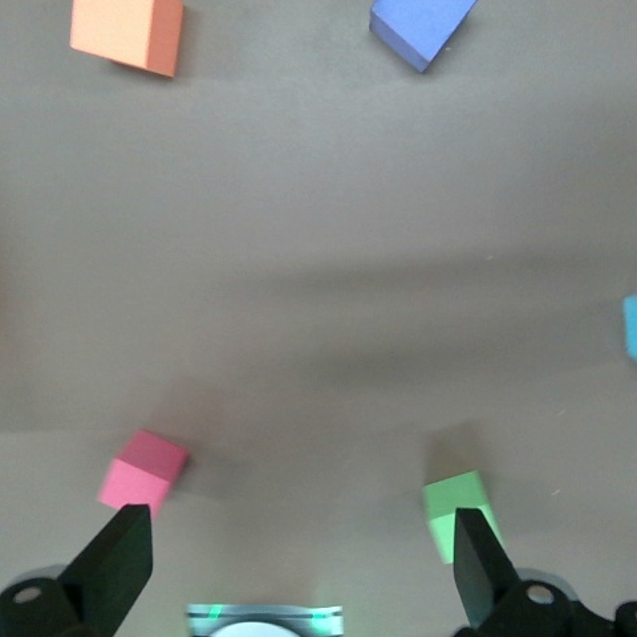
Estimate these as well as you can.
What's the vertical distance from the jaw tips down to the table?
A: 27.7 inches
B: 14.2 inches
B: 14.2 inches
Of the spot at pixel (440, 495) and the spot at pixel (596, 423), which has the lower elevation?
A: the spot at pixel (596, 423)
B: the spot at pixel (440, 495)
A: the spot at pixel (596, 423)
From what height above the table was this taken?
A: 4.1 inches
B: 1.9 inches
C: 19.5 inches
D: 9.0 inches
C: 19.5 inches
